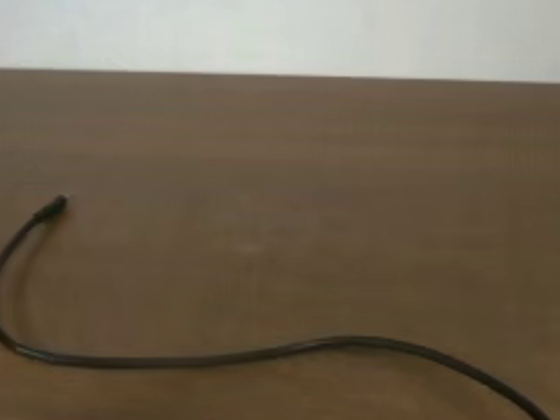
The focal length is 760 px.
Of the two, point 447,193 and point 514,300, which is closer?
point 514,300

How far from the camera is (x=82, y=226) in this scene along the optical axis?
46.9 cm

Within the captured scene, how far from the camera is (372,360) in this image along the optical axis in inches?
13.77

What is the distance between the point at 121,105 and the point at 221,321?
0.29 m

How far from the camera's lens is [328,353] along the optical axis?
0.35m

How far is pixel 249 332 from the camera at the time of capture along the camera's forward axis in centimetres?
37.3

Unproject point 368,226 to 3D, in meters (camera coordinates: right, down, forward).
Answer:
(0.053, 0.009, 0.443)

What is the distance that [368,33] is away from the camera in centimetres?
60.9

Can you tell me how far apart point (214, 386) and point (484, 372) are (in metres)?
0.12

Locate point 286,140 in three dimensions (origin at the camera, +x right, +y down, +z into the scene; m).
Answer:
(0.006, -0.051, 0.545)

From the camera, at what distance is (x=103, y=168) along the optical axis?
1.734 ft

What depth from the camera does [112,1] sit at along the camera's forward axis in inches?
25.42

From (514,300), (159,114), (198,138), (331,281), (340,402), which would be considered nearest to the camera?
(340,402)

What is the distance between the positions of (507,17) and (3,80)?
0.44 m

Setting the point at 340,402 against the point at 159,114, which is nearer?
the point at 340,402

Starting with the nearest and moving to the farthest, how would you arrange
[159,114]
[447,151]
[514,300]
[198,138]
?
1. [514,300]
2. [447,151]
3. [198,138]
4. [159,114]

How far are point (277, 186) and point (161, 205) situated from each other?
0.07m

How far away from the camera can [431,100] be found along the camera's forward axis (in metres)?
0.58

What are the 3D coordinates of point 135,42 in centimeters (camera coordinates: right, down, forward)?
(-12.4, -14.6, 66.2)

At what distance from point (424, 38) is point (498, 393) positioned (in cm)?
35.3

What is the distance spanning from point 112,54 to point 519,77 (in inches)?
13.87

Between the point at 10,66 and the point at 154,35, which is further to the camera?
the point at 10,66

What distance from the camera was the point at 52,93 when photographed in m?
0.65
